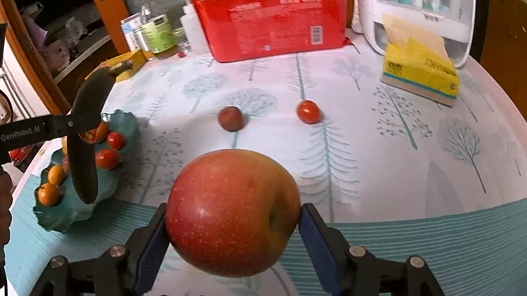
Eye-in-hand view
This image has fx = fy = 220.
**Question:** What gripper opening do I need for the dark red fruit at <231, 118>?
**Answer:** 3.1 centimetres

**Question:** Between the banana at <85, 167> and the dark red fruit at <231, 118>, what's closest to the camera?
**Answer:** The banana

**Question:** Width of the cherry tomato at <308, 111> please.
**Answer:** 2.9 centimetres

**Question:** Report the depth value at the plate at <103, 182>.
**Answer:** 27.4 centimetres

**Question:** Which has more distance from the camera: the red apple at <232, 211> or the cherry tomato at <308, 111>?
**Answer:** The cherry tomato

